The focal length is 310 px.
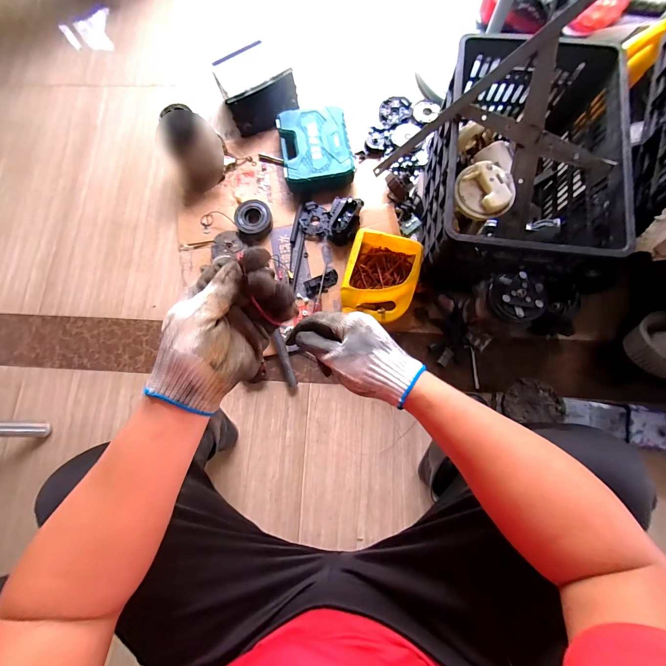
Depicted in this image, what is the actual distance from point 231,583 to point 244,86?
4.128 ft

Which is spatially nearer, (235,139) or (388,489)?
(388,489)

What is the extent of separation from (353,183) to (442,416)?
0.83 m

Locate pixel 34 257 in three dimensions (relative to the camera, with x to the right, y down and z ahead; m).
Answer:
(-0.928, -0.235, 0.964)

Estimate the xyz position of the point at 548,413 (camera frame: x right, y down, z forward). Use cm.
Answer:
(46.5, 17.4, 67.4)

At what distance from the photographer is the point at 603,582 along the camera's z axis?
0.23m

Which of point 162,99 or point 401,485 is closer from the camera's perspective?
point 401,485

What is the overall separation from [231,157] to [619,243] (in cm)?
101.6

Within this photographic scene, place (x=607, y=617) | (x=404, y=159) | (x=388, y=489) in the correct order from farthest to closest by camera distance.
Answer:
(x=404, y=159)
(x=388, y=489)
(x=607, y=617)

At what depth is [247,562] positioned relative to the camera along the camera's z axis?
414 millimetres

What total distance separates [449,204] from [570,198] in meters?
0.37

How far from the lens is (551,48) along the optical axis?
525 millimetres

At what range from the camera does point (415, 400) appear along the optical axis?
299 millimetres

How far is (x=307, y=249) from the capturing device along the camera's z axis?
0.89 meters

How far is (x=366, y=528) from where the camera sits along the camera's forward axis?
0.77 metres

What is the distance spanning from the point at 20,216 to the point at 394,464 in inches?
54.85

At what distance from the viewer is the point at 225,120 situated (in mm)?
1016

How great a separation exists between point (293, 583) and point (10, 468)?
91.9cm

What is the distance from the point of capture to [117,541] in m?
0.26

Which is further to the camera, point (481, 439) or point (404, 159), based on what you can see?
point (404, 159)

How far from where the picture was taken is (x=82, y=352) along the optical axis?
878 mm

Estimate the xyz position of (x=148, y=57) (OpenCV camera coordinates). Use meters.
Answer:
(-0.653, -0.975, 1.095)

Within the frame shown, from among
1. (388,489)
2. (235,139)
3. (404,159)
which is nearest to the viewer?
(388,489)
